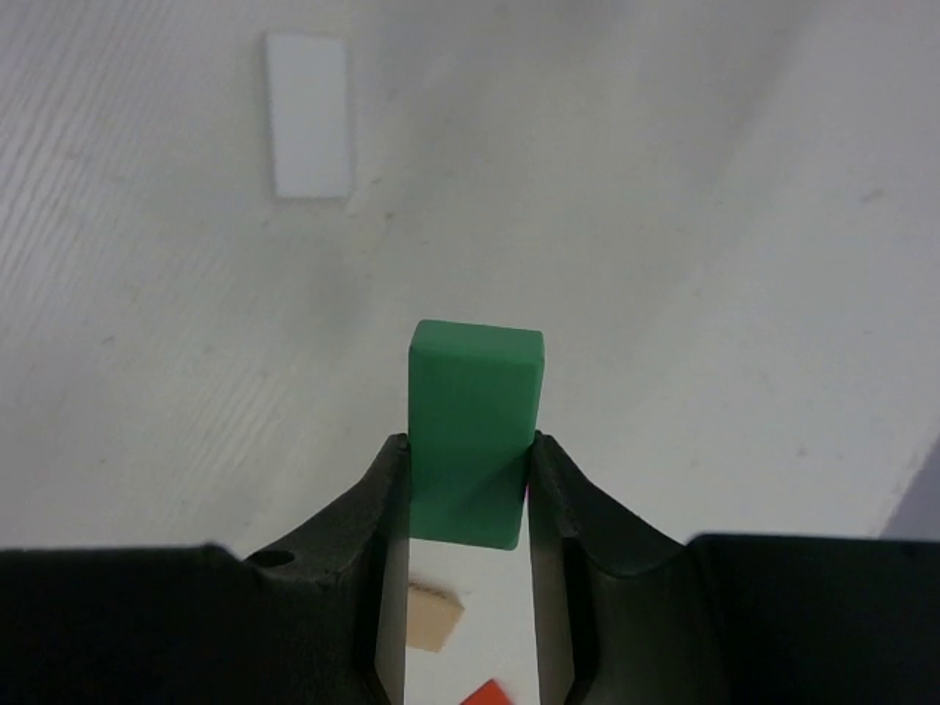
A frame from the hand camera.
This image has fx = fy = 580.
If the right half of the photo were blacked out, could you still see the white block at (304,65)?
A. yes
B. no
A
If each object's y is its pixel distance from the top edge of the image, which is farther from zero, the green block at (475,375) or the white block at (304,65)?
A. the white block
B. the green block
B
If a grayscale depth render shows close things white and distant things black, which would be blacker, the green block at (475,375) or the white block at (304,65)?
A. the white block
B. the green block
A
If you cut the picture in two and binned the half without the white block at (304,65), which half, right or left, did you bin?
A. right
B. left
A
